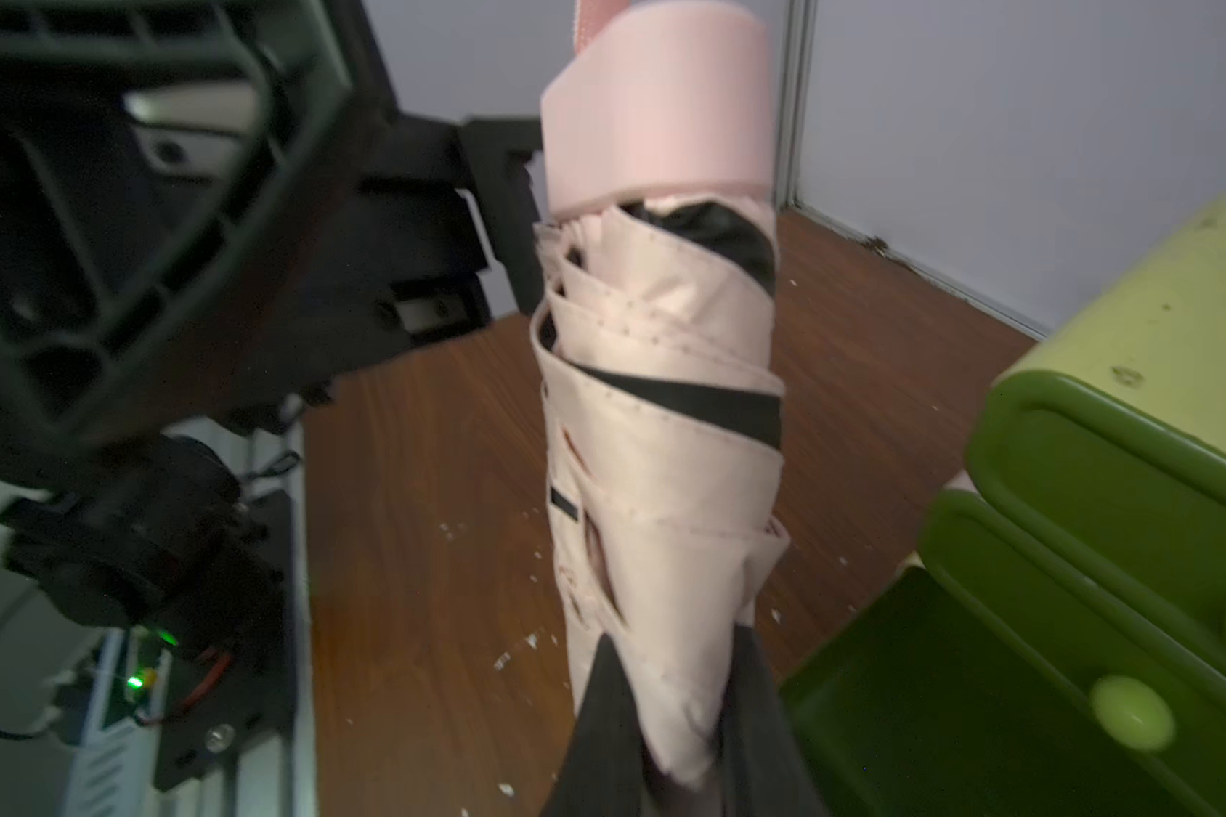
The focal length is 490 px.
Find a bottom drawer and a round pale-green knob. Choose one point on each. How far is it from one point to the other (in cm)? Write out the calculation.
Bottom drawer: at (1219, 770), depth ~ 17.5 cm
Round pale-green knob: at (1132, 712), depth ~ 18.7 cm
Gap across the image ~ 2.3 cm
Depth gap = 18.7 - 17.5 = 1.2 cm
Distance = sqrt(gap across the image**2 + depth gap**2) = sqrt(2.3**2 + 1.2**2) = 2.6 cm
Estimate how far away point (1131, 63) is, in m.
0.402
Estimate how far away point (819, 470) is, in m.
0.442
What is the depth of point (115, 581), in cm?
27.6
